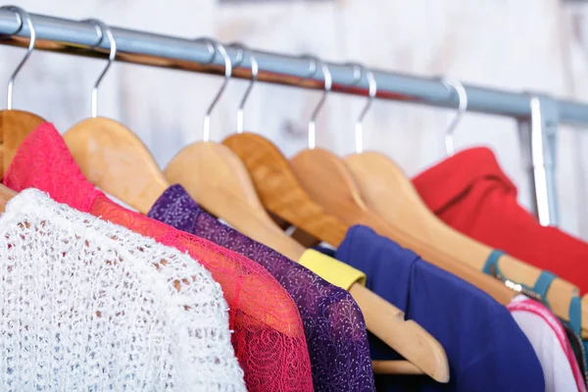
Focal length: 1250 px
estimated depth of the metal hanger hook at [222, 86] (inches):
41.9
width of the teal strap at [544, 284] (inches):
0.5
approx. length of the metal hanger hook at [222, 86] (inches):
3.1
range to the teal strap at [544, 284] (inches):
39.7
